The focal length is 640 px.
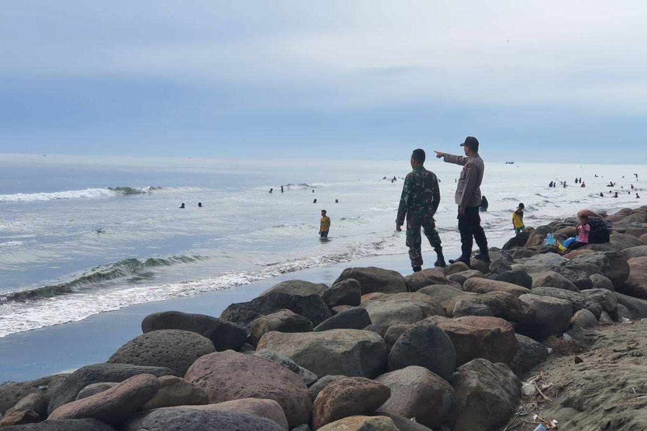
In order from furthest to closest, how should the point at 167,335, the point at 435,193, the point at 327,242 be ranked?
the point at 327,242 → the point at 435,193 → the point at 167,335

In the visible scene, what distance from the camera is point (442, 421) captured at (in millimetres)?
4012

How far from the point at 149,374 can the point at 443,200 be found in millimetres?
46019

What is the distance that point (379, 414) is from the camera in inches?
146

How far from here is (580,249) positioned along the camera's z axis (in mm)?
9828

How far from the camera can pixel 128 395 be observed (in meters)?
3.29

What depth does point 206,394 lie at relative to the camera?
3838mm

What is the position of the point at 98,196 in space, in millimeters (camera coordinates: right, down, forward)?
(-18727, -1596, 53656)

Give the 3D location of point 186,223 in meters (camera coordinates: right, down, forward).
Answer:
(-6.64, 0.38, 31.14)

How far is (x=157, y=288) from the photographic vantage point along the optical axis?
44.4 feet

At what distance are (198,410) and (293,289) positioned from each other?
4.44m

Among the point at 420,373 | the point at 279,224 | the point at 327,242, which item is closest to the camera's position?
the point at 420,373

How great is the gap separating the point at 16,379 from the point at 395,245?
49.0ft

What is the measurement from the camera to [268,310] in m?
6.49

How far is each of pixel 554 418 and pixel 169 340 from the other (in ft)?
8.89

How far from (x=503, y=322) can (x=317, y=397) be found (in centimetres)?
181

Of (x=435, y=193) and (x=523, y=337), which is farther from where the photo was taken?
(x=435, y=193)

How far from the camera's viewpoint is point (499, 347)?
4801mm

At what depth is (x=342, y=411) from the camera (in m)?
3.66

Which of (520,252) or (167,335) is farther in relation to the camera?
(520,252)

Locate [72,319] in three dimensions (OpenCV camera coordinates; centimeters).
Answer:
(-405, 168, 1039)

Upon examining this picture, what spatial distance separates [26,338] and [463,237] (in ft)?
20.9

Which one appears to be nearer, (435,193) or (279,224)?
(435,193)
